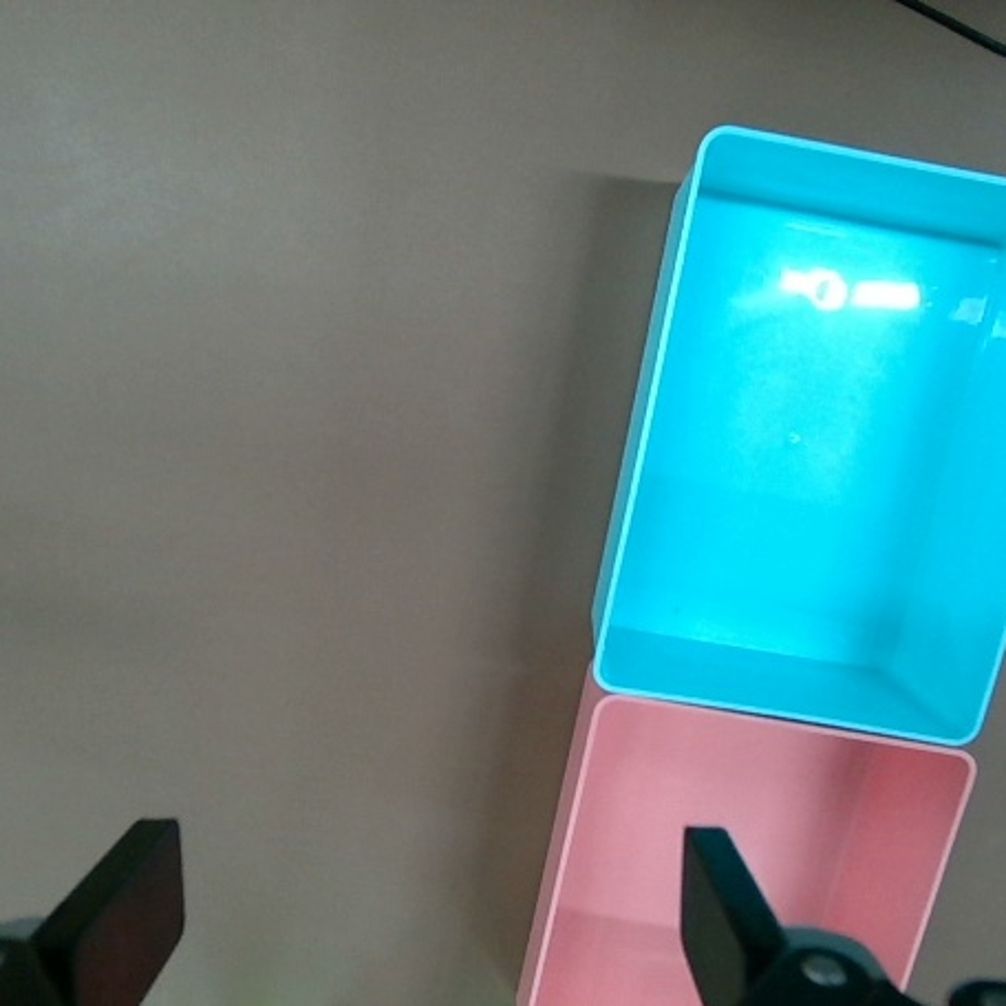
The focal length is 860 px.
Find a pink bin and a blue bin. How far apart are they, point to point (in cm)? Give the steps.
Pink bin: at (839, 817), depth ≈ 63.3 cm
Blue bin: at (879, 325), depth ≈ 56.6 cm
Difference in the image plane ≈ 35.1 cm
Depth difference = 63.3 - 56.6 = 6.7 cm
Straight-line distance = √(difference in the image plane² + depth difference²) = √(35.1² + 6.7²) = 35.7 cm
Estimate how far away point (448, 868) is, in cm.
64.5
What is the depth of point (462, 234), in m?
0.552
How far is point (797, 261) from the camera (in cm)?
55.8
